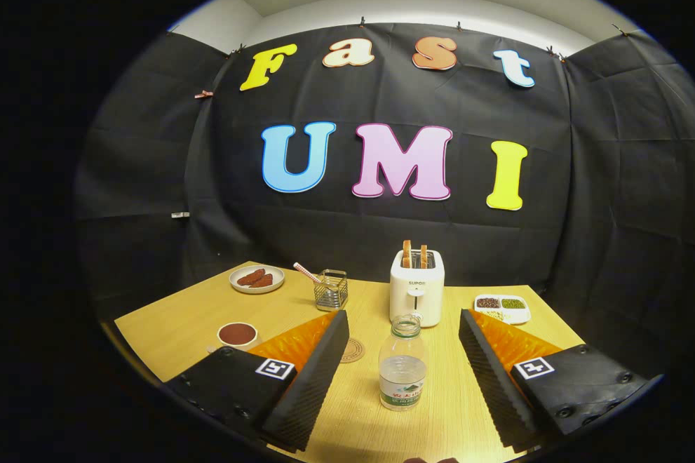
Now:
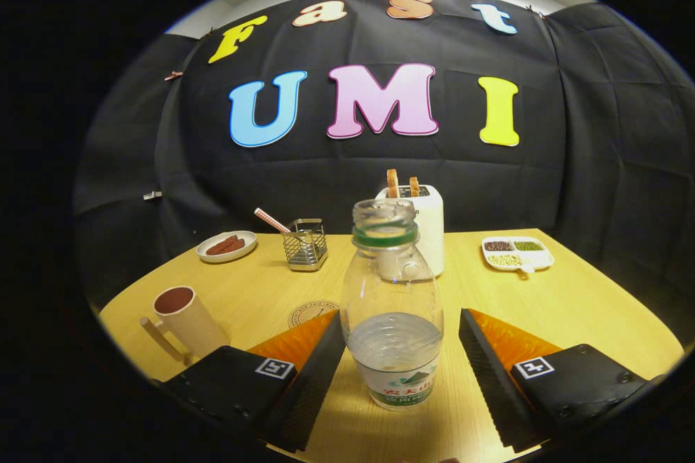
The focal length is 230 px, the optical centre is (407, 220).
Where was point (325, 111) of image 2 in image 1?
[352, 168]
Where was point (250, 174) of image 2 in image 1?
[279, 215]
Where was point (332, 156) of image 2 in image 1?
[355, 211]
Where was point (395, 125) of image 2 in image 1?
[413, 190]
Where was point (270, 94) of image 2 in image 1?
[301, 142]
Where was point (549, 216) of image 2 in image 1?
[543, 270]
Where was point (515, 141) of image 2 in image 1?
[518, 205]
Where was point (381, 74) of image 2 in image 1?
[404, 136]
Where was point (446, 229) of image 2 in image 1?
[446, 285]
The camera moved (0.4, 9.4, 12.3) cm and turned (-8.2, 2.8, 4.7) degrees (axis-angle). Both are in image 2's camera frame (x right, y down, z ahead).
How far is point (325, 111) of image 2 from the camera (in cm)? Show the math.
Match in image 1: (352, 168)
Lens distortion: too large to triangulate
Depth by eye ≈ 62.7 cm
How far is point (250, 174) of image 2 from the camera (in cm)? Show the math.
Match in image 1: (279, 215)
Lens distortion: too large to triangulate
Depth by eye ≈ 67.6 cm
